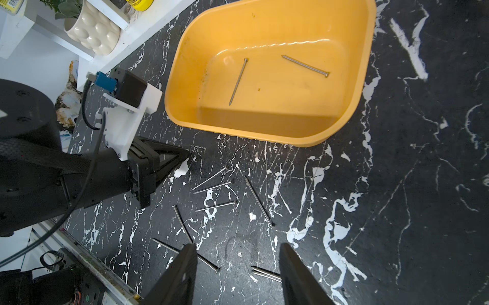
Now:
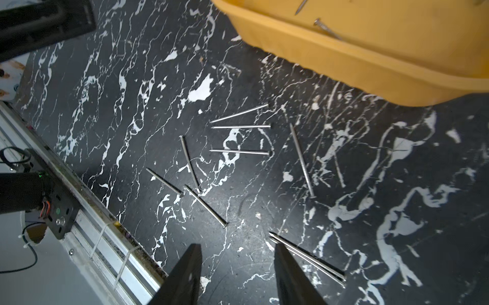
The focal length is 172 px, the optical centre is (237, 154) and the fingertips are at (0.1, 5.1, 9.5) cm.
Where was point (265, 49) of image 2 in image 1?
[216, 131]
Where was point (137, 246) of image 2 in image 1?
out of view
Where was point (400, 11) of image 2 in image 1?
[289, 89]
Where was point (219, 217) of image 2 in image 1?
[212, 264]
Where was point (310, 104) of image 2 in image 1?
[254, 159]
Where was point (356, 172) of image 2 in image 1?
[295, 200]
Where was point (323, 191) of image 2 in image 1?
[278, 220]
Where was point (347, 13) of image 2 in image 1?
[260, 97]
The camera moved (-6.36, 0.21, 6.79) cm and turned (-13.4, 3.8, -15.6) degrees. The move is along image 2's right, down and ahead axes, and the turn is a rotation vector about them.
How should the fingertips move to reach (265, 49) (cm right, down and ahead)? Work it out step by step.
In image 1: (216, 131)
Lens distortion: small
Corrected for the turn = (216, 131) rotated by (13.4, -3.8, 15.6) degrees = (216, 81)
Disparity in x = 216 - 265 = -49 px
Pixels from centre = 216 - 237 = -21 px
Depth = (focal length * move right - pixels from centre * move ahead) / disparity = (172 * (-6.36) - (-21) * 6.79) / (-49) = (-1093.92 - (-142.59)) / (-49) = -951.33 / (-49) = 19.4 cm
Right of the camera: about 3.1 cm
Down from the camera: about -11.2 cm
Offset = (right, down, depth) - fingertips = (3.1, -11.2, 19.4) - (0.1, 5.1, 9.5) = (3.0, -16.3, 9.9) cm
Between the fingers? no
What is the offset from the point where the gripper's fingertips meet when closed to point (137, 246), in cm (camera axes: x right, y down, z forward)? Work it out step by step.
In image 1: out of view, so can't triangulate
Depth: about 26.3 cm
Right of the camera: about -15.2 cm
Down from the camera: about 13.3 cm
Offset = (right, down, depth) - fingertips = (-15.2, 13.3, 26.3) - (0.1, 5.1, 9.5) = (-15.3, 8.2, 16.8) cm
Between the fingers? no
